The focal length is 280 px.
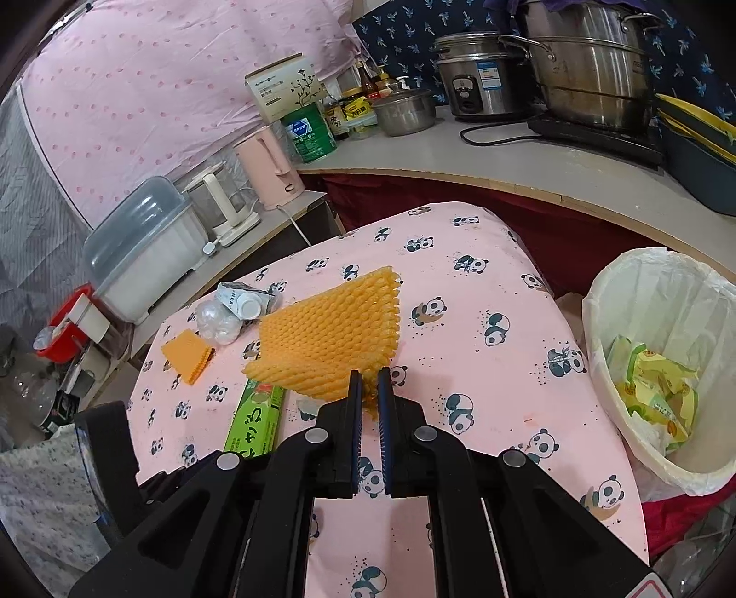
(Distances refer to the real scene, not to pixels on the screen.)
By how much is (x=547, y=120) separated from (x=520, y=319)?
1.483 feet

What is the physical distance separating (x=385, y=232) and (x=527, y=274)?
0.715ft

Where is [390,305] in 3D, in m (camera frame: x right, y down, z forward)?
(0.010, -0.002, 0.142)

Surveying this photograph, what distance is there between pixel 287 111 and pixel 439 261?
75.8 centimetres

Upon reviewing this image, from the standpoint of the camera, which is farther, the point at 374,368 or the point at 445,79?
the point at 445,79

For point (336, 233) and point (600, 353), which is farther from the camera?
point (336, 233)

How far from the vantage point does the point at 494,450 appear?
16.7 cm

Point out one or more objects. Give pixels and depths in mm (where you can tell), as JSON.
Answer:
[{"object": "rice cooker", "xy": [479, 78], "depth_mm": 477}, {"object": "pink panda tablecloth", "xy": [483, 295], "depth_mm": 261}, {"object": "plastic dish box", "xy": [143, 249], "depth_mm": 568}, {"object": "white-lined trash bin", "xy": [663, 322]}, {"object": "orange foam net", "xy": [329, 343]}]

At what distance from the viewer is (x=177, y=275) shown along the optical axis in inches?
26.74

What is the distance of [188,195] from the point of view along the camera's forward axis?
2.164ft

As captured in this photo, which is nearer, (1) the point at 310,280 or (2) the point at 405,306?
(2) the point at 405,306

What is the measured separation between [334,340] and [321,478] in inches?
3.79

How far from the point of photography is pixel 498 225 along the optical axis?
33.3 centimetres

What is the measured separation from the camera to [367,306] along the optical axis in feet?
0.495

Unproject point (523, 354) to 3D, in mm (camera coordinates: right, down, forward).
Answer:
(124, 37, 205)

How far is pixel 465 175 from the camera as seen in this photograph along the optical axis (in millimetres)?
392

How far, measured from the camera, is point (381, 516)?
0.536 ft

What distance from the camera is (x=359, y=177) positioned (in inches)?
26.13
